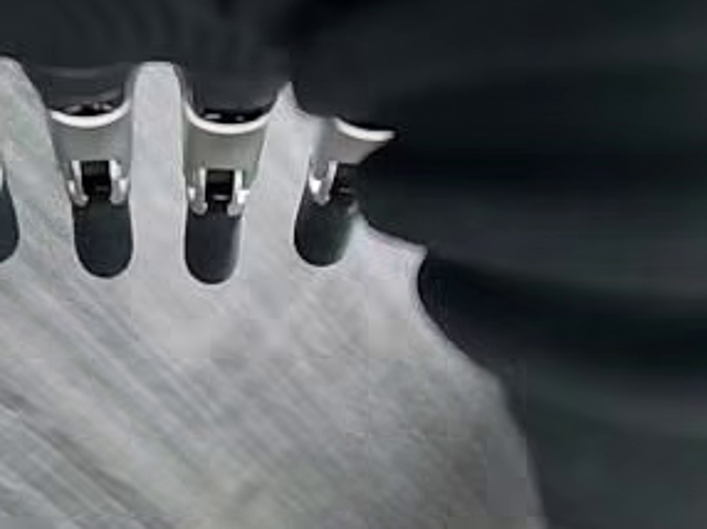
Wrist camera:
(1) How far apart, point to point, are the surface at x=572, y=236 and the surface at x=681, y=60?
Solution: Straight line: 1.4 centimetres.
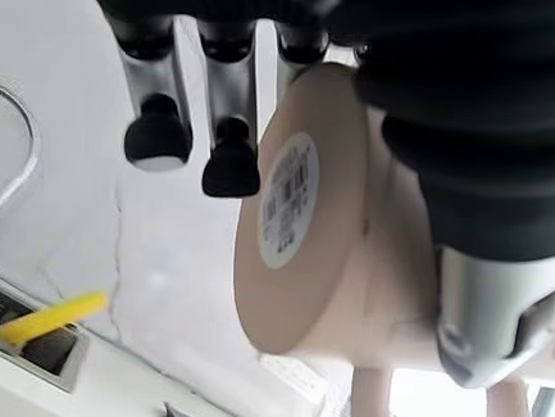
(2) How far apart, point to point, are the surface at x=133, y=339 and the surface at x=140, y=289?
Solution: Straight line: 11.4 centimetres.
